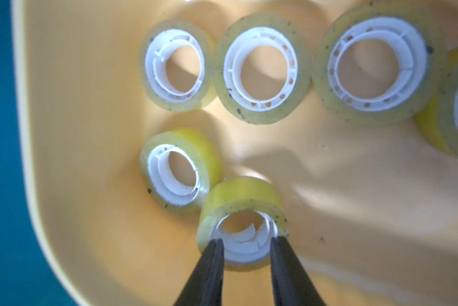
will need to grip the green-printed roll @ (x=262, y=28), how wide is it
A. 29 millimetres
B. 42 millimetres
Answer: B
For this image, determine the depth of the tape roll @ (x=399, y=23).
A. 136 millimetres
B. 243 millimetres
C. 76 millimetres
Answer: C
